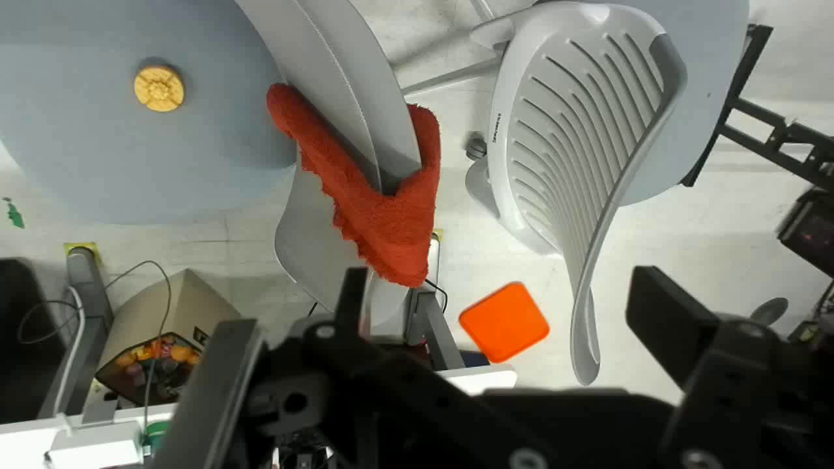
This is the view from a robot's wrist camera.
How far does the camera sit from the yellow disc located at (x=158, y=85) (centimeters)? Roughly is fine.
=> 76 cm
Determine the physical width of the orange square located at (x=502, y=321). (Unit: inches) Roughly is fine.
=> 12 in
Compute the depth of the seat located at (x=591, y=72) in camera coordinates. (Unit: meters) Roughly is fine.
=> 0.66 m
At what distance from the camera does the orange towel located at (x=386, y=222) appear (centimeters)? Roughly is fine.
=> 50 cm
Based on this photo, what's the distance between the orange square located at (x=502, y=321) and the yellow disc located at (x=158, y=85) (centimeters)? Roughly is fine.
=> 156 cm
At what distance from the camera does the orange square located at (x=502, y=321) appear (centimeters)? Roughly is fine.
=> 198 cm
